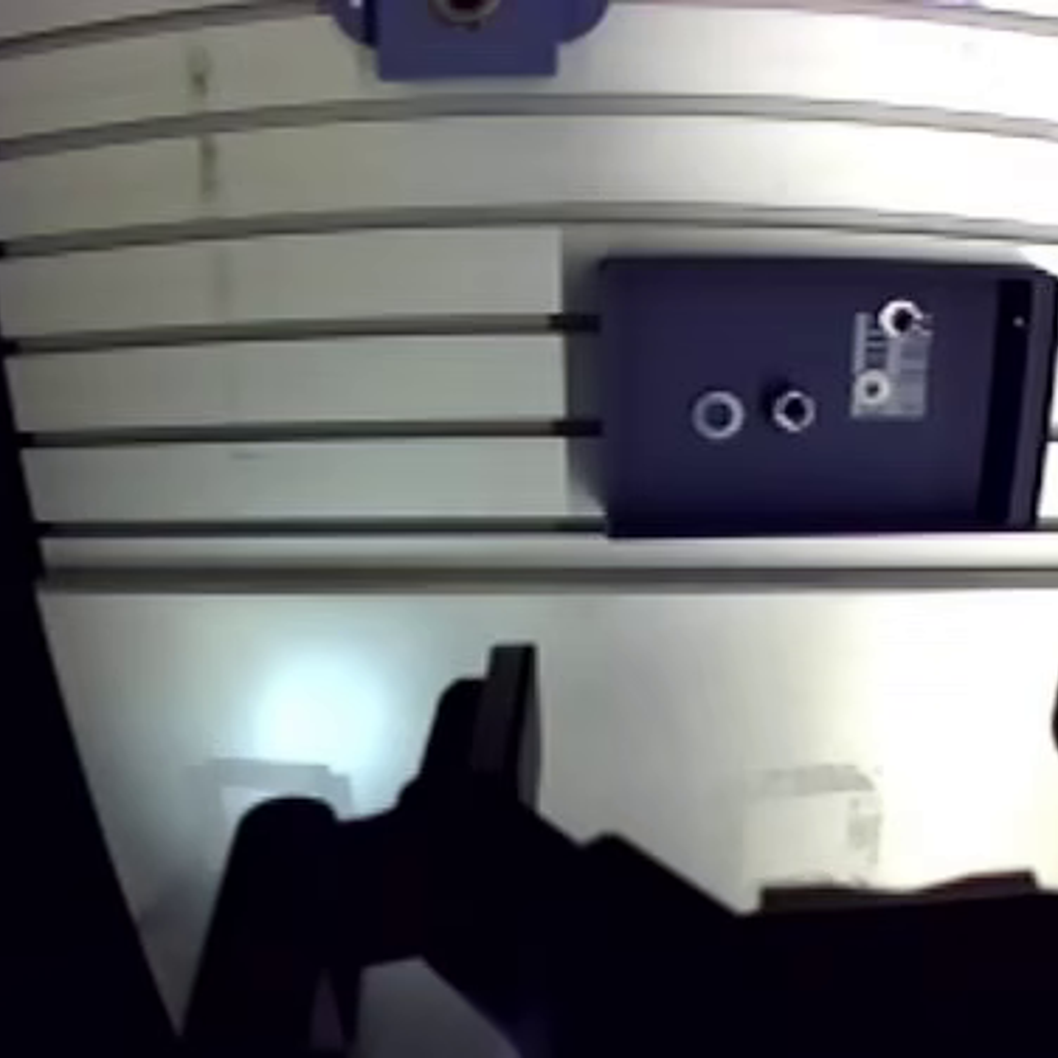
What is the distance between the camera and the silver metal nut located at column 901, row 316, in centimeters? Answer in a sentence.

The range from the camera to the silver metal nut located at column 901, row 316 is 47.6 cm.

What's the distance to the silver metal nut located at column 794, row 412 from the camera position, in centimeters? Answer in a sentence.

The scene depth at the silver metal nut located at column 794, row 412 is 49.2 cm.

